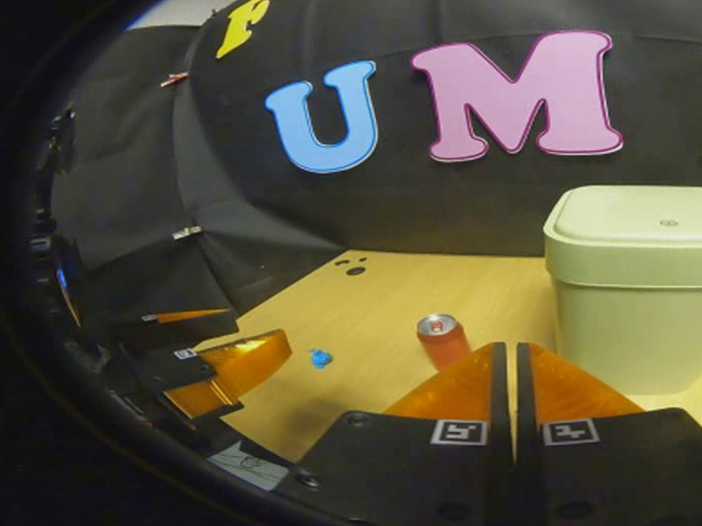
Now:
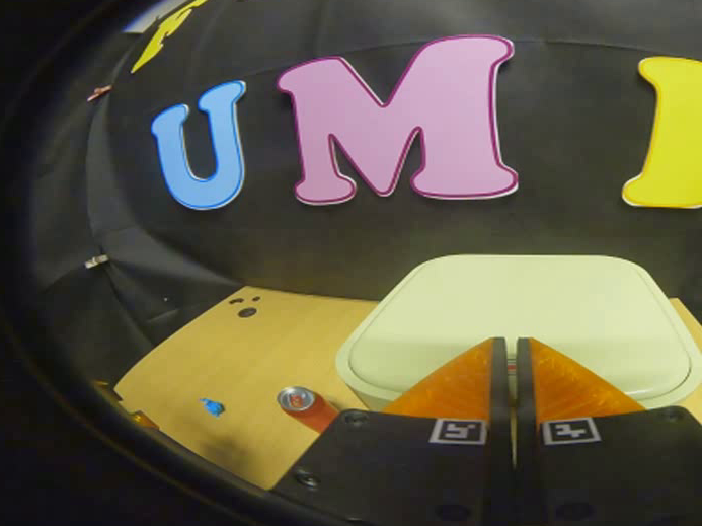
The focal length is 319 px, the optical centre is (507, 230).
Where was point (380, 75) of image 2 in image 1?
[506, 58]
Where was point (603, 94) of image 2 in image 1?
[681, 76]
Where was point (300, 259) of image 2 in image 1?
[419, 217]
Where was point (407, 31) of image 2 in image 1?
[523, 25]
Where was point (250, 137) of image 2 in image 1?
[381, 108]
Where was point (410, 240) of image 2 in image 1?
[529, 193]
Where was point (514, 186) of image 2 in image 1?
[620, 145]
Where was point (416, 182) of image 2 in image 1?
[541, 142]
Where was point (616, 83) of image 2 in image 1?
[690, 69]
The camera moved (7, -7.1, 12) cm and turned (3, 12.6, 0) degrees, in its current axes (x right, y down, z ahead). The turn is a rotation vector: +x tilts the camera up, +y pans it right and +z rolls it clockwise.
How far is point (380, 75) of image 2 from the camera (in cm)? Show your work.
Same point in image 1: (506, 58)
Lens distortion: too large to triangulate
Estimated depth ≈ 37.5 cm
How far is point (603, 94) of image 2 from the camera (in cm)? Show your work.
Same point in image 1: (681, 76)
Lens distortion: too large to triangulate
Estimated depth ≈ 39.6 cm
